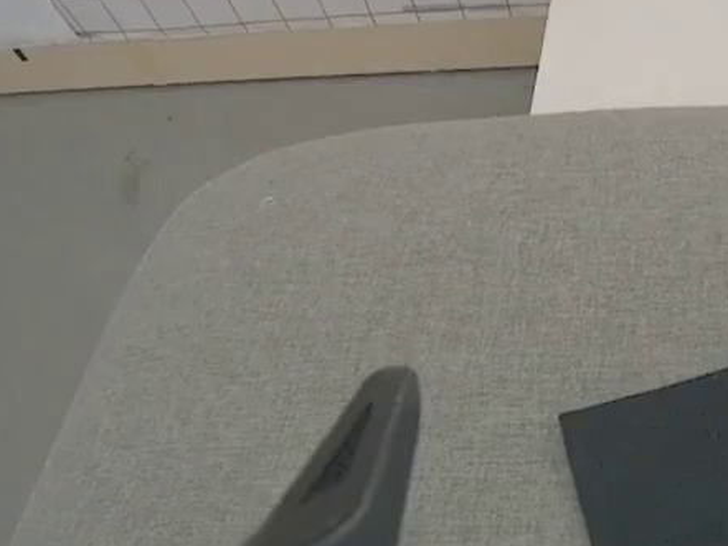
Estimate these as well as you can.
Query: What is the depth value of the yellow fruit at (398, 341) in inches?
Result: yellow fruit not found
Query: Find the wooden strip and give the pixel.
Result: (156, 63)
